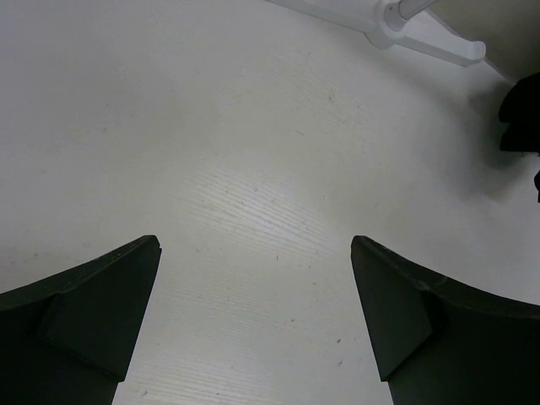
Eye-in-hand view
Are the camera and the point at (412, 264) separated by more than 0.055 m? Yes.
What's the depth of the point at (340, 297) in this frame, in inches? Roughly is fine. About 16 in.
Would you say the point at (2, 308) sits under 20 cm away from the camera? Yes.
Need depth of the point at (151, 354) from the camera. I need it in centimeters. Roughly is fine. About 31 cm.
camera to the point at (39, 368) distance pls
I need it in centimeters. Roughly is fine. About 7 cm.
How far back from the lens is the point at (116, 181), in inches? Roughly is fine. About 12 in.
